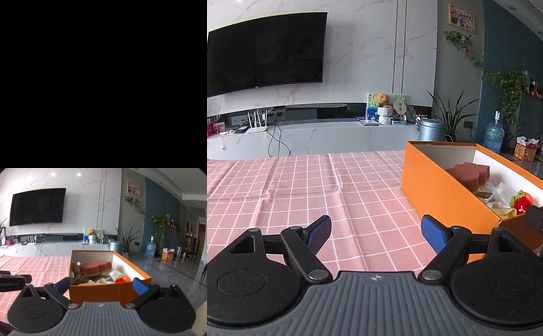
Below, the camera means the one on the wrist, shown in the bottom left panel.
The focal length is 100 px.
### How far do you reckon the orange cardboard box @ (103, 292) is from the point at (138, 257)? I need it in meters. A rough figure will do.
2.2 m.

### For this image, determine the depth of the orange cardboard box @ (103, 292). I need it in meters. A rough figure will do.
0.2 m.

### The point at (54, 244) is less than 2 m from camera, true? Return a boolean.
True

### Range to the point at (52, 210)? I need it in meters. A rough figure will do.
1.5 m.

